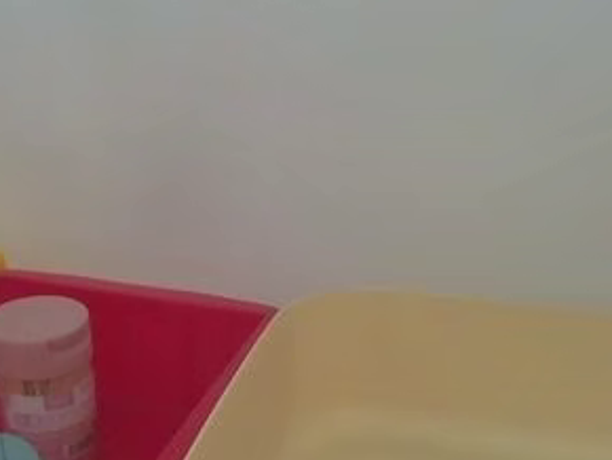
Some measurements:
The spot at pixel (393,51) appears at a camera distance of 46.8 cm.
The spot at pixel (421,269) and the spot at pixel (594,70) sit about 14.1 cm from each other.
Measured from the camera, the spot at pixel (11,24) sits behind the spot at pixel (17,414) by 15.6 cm.
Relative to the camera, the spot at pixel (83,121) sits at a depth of 52.5 cm.
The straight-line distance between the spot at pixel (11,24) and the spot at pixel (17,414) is 26.8 cm.
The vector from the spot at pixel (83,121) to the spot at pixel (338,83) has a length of 16.5 cm.
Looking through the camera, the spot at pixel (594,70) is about 45.0 cm away.
